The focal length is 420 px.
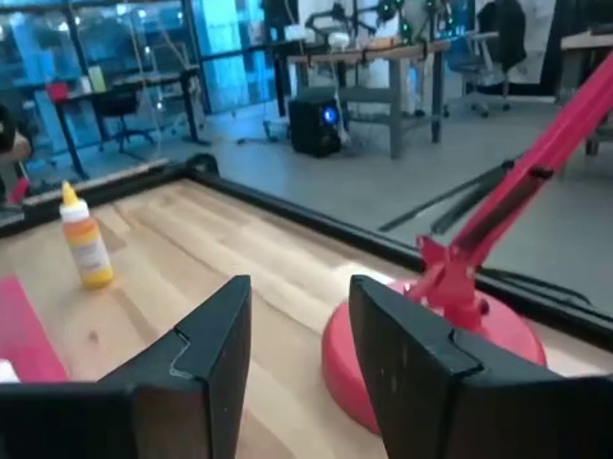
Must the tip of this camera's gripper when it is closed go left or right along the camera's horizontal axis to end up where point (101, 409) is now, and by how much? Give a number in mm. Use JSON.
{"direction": "left", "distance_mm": 18}

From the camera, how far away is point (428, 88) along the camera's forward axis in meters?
3.760

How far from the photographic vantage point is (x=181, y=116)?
13.777 feet

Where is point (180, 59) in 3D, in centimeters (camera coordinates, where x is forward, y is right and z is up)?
(407.0, -127.1, 171.9)

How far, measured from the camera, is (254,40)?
14.050 feet

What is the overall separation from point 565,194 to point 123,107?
357.0cm

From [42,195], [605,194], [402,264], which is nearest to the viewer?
[402,264]

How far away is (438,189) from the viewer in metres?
2.594

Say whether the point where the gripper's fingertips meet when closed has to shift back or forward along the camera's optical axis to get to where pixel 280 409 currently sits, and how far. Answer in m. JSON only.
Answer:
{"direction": "forward", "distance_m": 0.171}

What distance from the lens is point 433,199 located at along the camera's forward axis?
2458 millimetres

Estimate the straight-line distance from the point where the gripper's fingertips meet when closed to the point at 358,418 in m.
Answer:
0.186

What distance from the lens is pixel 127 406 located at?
3.3 centimetres

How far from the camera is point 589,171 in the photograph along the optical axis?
2.677 m

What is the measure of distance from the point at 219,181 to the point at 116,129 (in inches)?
147.34

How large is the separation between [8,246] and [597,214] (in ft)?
7.931

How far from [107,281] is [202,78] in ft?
13.460

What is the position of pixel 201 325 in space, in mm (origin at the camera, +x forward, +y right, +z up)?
(74, -19, -18)

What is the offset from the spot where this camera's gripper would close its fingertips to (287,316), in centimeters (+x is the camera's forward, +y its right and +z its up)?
(26.4, -1.8, -6.0)

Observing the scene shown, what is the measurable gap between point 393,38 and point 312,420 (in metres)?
3.176

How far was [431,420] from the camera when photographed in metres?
0.073

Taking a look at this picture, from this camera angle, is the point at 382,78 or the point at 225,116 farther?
the point at 225,116

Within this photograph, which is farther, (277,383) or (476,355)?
(277,383)

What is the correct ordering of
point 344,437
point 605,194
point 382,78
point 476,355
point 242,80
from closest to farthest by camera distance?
point 476,355
point 344,437
point 605,194
point 382,78
point 242,80

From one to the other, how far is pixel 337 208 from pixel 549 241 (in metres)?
1.065

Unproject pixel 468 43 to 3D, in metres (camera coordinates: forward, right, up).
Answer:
(4.000, 1.495, 1.736)

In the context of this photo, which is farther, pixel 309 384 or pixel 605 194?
pixel 605 194

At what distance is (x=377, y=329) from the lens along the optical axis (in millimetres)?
94
